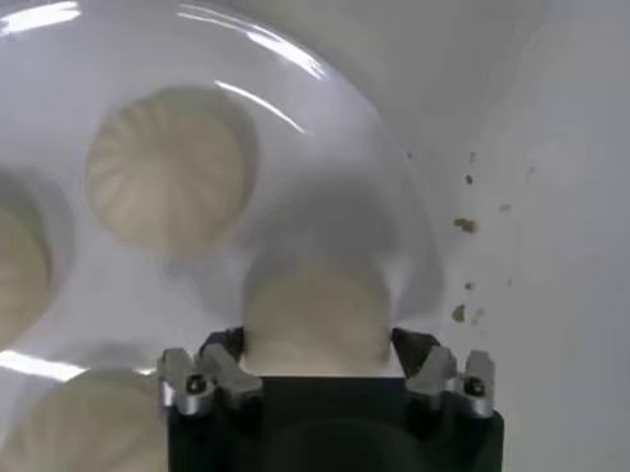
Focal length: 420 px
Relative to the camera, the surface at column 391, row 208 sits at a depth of 25 centimeters.
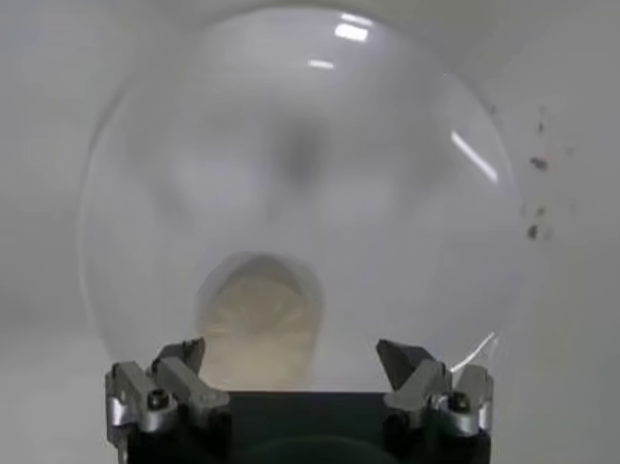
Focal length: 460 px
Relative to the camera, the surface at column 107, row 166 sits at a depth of 30 centimeters.
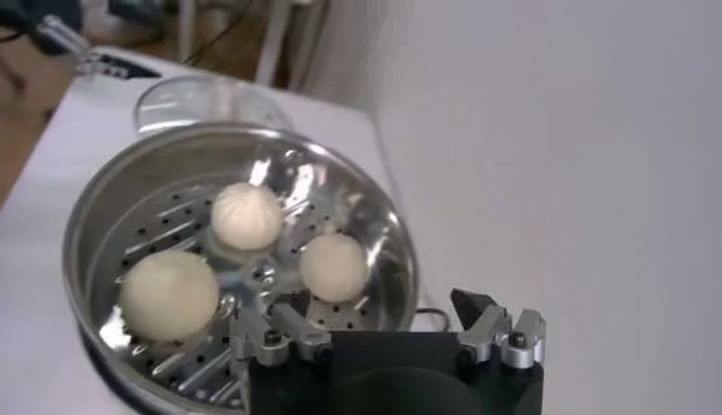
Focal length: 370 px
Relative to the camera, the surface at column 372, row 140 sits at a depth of 88 centimeters.
